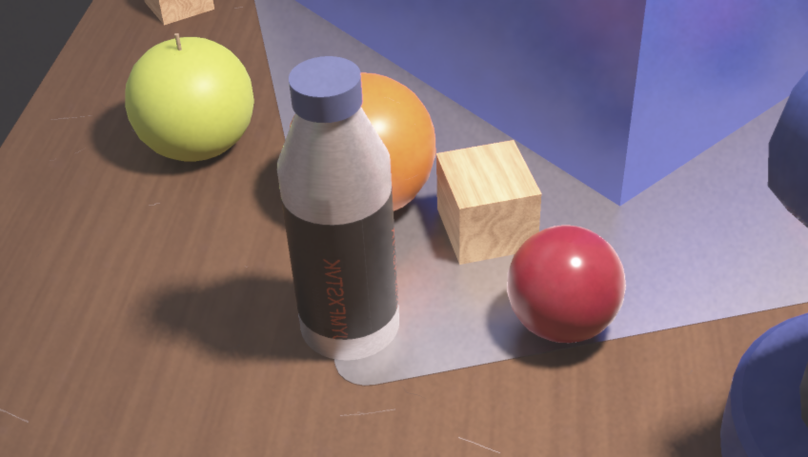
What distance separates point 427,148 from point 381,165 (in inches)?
4.37

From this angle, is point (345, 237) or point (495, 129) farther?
point (495, 129)

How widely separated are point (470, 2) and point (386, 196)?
0.642 ft

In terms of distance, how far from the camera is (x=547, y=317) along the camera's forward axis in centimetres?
49.7

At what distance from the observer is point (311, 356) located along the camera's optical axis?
0.528 meters

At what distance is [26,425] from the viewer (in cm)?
50.3

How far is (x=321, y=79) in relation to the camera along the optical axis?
0.442 meters

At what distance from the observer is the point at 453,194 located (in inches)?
21.86

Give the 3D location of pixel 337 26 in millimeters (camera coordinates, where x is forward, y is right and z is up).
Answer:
(755, -47, 143)

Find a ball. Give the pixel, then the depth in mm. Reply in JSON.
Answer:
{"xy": [566, 284], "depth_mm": 490}

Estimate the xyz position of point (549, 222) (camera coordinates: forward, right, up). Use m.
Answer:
(0.594, 0.081, 0.003)

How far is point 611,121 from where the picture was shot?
0.575 meters

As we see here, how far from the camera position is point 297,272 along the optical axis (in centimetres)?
49.9

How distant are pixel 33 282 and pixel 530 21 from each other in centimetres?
30.4

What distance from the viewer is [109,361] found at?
531 millimetres

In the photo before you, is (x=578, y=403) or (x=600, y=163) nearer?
(x=578, y=403)

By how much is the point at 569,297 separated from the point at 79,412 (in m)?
0.236

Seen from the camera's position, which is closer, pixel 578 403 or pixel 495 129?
pixel 578 403
